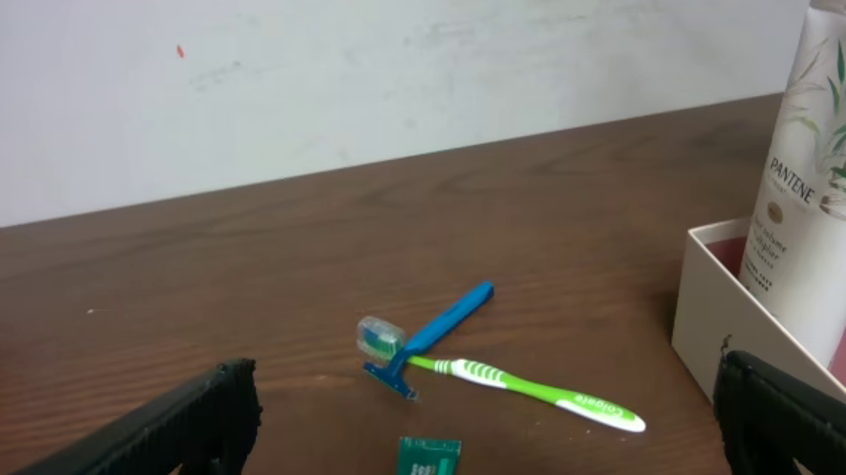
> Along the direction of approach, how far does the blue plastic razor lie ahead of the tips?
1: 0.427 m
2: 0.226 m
2
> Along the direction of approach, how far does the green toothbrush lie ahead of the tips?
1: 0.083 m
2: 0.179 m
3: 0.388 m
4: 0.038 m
2
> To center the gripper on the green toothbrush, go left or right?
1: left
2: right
1
